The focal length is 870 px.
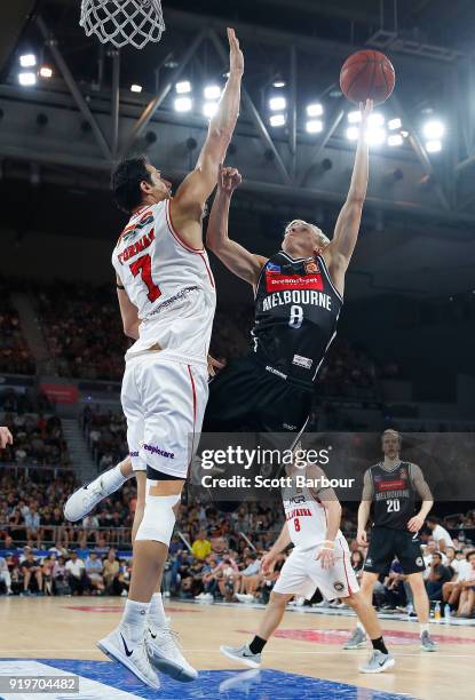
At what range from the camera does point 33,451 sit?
24.0m

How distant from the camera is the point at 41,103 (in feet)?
61.2

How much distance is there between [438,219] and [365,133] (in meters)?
17.1

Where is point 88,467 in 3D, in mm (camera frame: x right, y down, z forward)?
(-4264, 3362, 24859)

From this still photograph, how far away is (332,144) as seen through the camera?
21.1 m

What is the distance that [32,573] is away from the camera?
1856 cm

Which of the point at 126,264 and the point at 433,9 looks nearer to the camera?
the point at 126,264

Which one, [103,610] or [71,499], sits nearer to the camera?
[71,499]

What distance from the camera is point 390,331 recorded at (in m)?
32.9

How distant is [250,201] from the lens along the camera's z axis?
2178 centimetres

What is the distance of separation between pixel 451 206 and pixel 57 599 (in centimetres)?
1271

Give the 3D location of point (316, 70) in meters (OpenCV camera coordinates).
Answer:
(1.98, -7.01, 21.73)

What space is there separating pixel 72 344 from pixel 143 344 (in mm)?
25495

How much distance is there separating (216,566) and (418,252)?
1288 centimetres

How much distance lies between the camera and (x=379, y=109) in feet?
67.3

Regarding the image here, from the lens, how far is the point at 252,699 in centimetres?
501

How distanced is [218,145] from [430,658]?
5611mm

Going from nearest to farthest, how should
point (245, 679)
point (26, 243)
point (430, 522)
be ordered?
point (245, 679) → point (430, 522) → point (26, 243)

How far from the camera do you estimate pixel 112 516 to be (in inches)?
837

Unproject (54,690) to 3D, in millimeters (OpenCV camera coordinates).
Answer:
(-1047, 1947, 4961)

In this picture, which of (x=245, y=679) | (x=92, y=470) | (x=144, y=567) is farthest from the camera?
(x=92, y=470)

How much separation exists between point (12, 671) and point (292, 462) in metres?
2.44

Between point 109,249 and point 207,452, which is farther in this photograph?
point 109,249
